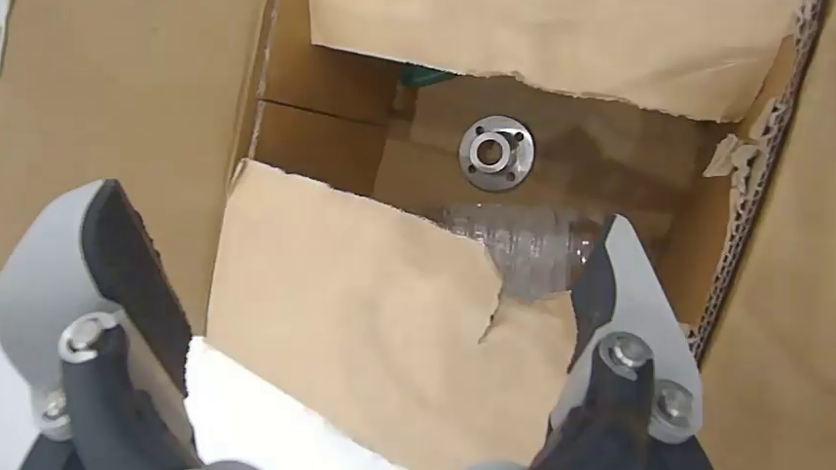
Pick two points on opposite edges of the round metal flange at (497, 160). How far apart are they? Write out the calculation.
True size ≈ 5.8 cm
Endpoints: (497, 115), (497, 192)
Apparent size = 192 − 115 = 77 px
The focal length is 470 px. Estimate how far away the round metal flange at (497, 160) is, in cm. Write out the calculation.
Depth = focal length × true size ÷ apparent size = 470 × 5.8 ÷ 77 = 35.4 cm
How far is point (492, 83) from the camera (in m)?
0.35
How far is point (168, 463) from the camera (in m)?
0.07
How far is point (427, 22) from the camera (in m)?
0.24
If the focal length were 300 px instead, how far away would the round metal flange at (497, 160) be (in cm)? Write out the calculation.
Depth = focal length × true size ÷ apparent size = 300 × 5.8 ÷ 77 = 22.6 cm
